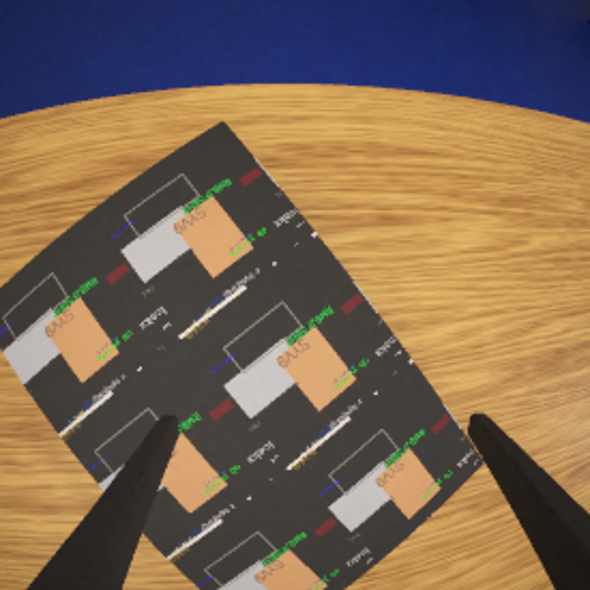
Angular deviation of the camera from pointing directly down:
12 deg
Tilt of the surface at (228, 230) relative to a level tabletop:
0 deg
